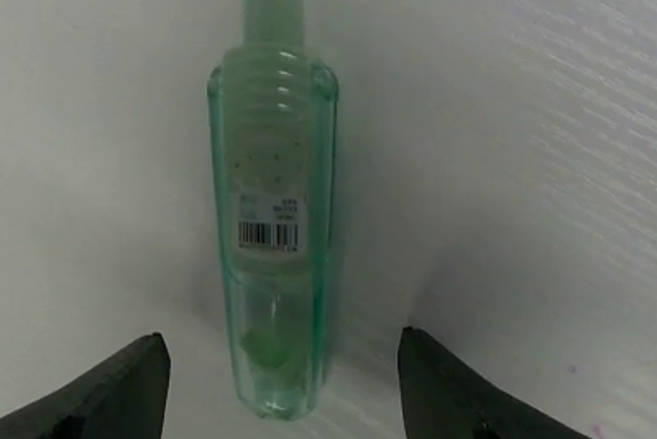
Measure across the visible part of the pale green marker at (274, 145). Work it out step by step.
Actual size: about 2.5 cm
Endpoints: (212, 145), (332, 145)
Size in the image = 332 - 212 = 120 px
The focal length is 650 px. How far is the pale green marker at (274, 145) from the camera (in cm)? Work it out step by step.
Distance = focal length * actual size / size in the image = 650 * 2.5 / 120 = 13.5 cm
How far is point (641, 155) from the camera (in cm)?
12.0
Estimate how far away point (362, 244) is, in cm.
14.4
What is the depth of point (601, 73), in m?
0.118
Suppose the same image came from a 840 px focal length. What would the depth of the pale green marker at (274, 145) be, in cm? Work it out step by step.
Distance = focal length * actual size / size in the image = 840 * 2.5 / 120 = 17.5 cm
